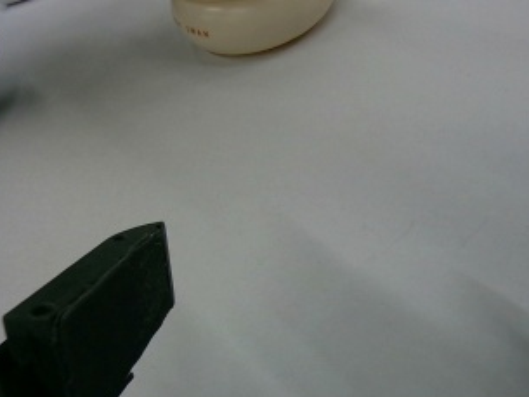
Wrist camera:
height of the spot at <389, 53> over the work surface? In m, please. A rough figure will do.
0.00 m

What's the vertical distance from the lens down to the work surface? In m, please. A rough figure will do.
0.12 m

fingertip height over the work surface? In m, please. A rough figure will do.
0.02 m

